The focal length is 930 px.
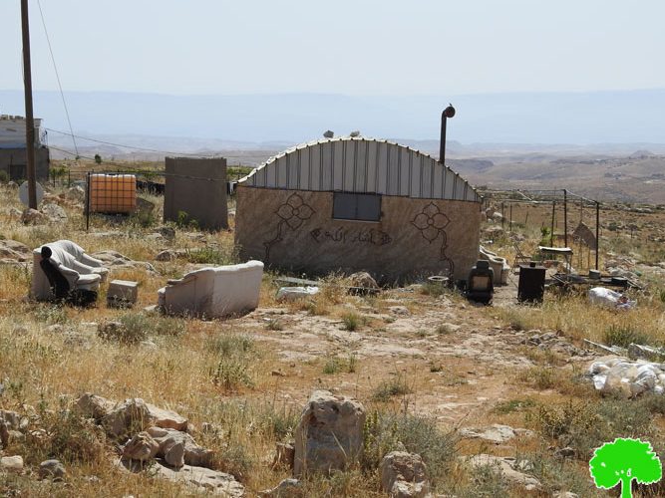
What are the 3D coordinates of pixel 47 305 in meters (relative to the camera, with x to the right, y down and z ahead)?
(-4.43, 0.87, 14.44)

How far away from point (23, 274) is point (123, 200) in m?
12.2

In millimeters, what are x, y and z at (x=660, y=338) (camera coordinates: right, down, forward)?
(5312, 1445, 15046)

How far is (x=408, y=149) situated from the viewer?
874 inches

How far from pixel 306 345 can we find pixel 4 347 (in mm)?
5032

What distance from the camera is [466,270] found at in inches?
864

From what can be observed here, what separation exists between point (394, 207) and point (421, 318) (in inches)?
230

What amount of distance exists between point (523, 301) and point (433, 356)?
567 cm

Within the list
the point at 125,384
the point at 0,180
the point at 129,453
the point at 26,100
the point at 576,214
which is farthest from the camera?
the point at 576,214

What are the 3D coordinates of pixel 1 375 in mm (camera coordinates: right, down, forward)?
(-3154, 1211, 8864)

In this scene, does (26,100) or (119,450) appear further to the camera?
(26,100)

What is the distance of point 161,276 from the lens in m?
19.0

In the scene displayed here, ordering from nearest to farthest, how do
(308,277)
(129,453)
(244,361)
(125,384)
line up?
(129,453), (125,384), (244,361), (308,277)

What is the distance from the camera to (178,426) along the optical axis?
7.50 meters

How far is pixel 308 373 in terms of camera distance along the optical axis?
11.7 meters

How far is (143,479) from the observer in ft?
21.4

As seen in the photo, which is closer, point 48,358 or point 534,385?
point 48,358

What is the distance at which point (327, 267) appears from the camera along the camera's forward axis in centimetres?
2208

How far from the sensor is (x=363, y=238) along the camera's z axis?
22.1 metres

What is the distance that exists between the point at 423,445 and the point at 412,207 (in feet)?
49.0

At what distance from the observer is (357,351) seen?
530 inches

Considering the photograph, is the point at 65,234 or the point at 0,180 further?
the point at 0,180

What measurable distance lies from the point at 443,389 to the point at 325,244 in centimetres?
1104
